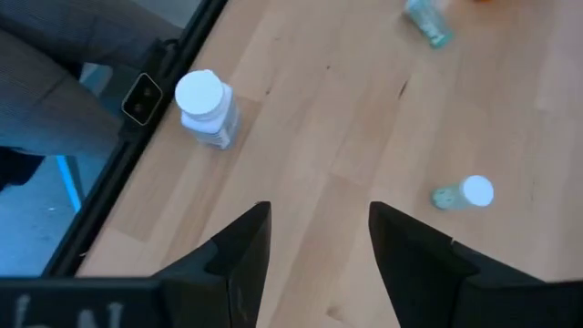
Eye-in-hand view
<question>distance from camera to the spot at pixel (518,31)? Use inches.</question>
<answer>14.0</answer>
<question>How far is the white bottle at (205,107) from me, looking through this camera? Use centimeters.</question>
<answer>23.8</answer>
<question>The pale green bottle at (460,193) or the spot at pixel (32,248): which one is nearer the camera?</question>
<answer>pale green bottle at (460,193)</answer>
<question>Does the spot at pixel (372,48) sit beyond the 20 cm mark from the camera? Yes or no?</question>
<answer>Yes</answer>
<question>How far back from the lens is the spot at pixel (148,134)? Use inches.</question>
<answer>12.5</answer>
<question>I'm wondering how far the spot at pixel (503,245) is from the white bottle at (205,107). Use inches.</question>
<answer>12.6</answer>
